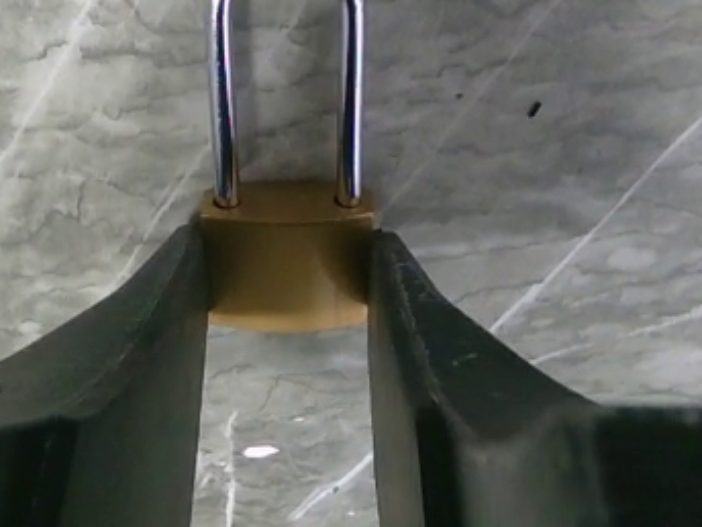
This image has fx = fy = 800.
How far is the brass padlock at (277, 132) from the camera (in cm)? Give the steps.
Real size ~ 2.5 cm
Endpoints: (213, 132), (360, 132)
Apparent size = 360 - 213 = 147 px
Depth = focal length * real size / apparent size = 800 * 2.5 / 147 = 13.6 cm
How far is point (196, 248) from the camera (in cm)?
13.3
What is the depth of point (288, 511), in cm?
5.2
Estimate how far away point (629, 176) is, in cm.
15.0
